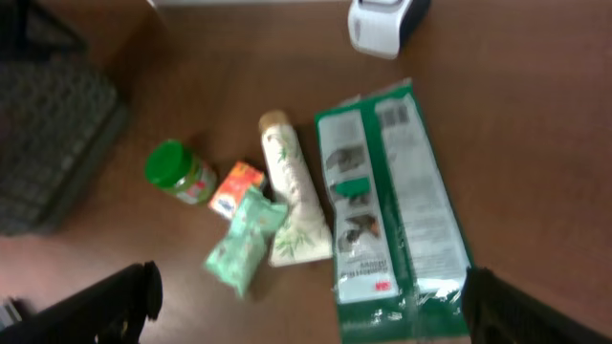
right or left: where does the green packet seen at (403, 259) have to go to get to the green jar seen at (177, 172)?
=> Left
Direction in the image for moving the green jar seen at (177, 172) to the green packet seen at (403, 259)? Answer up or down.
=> Down
